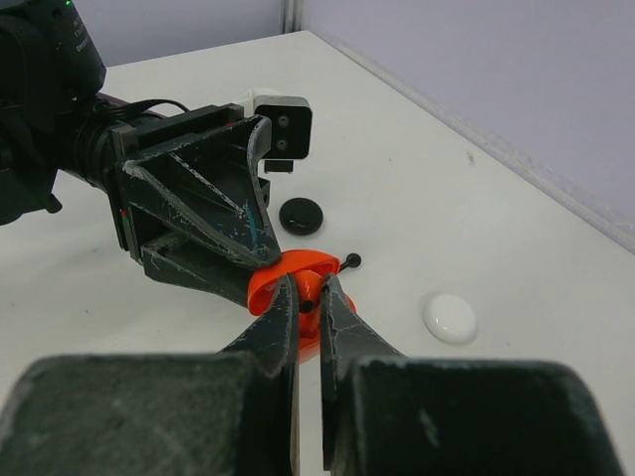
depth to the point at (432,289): 40 centimeters.
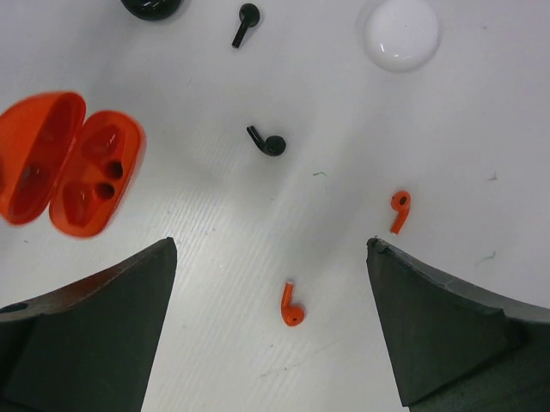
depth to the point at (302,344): 26 centimeters.
